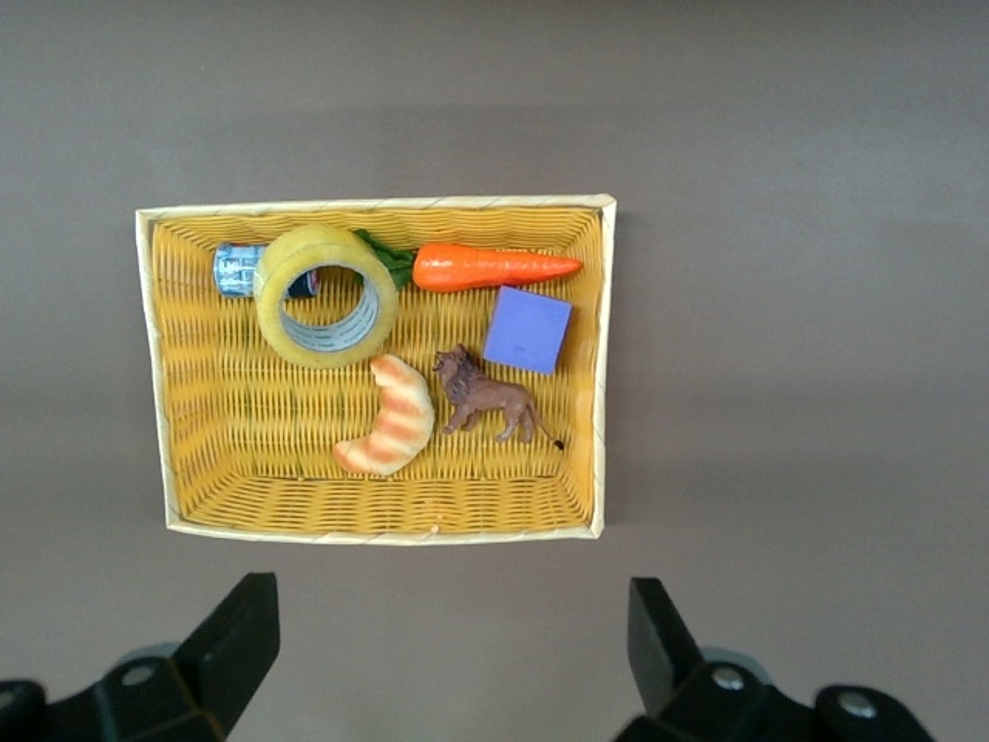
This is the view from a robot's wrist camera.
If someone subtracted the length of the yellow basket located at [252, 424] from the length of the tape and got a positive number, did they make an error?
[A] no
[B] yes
B
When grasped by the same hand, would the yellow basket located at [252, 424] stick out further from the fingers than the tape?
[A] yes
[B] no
A
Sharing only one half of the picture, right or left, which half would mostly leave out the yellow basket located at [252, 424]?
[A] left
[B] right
B
